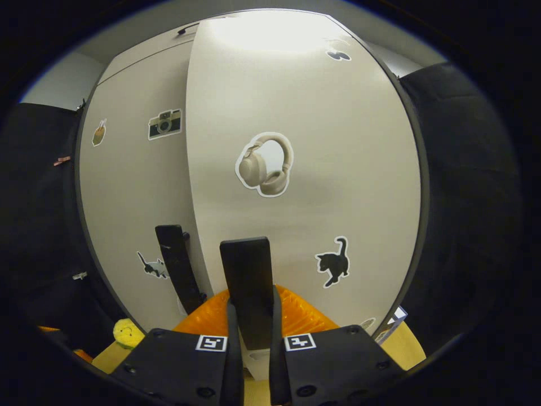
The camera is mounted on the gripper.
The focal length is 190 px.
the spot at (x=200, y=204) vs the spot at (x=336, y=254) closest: The spot at (x=200, y=204)
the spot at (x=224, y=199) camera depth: 124 mm
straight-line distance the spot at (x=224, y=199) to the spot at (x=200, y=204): 18 mm
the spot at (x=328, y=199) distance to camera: 138 mm
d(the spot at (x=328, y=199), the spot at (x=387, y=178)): 64 mm
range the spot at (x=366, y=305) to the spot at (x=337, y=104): 245 mm
